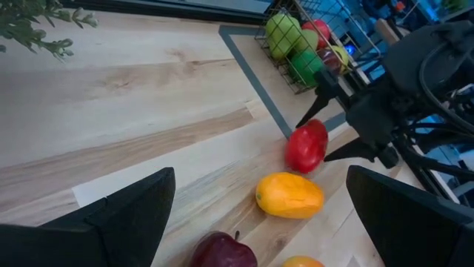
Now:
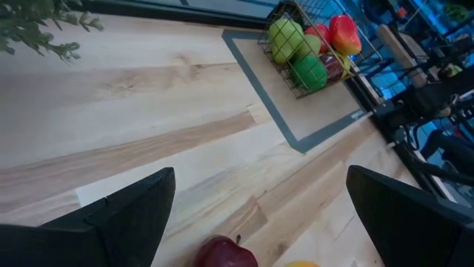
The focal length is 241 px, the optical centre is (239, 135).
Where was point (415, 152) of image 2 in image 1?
[414, 146]
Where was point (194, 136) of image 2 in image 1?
[191, 133]
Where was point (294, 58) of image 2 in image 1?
[291, 54]
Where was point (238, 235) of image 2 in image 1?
[237, 231]
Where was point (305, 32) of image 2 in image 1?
[302, 27]
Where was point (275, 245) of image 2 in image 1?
[274, 240]
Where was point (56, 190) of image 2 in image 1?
[53, 189]
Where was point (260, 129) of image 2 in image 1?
[258, 125]
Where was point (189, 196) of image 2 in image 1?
[188, 193]
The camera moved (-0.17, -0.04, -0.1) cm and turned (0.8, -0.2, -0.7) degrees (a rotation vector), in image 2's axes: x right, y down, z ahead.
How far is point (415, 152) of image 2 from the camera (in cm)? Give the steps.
In image 1: (414, 146)
Lens distortion: small
Corrected for the turn = (414, 146) rotated by (-0.8, 0.2, 0.7) degrees = (415, 152)
Disparity in x = 415 - 415 = 0 px, too small to triangulate
Estimated depth ≈ 74.6 cm
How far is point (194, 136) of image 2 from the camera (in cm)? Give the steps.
In image 1: (191, 133)
Lens distortion: small
Corrected for the turn = (191, 133) rotated by (-0.8, 0.2, 0.7) degrees = (192, 136)
Disparity in x = 192 - 194 = -2 px, too small to triangulate
Estimated depth ≈ 32.6 cm
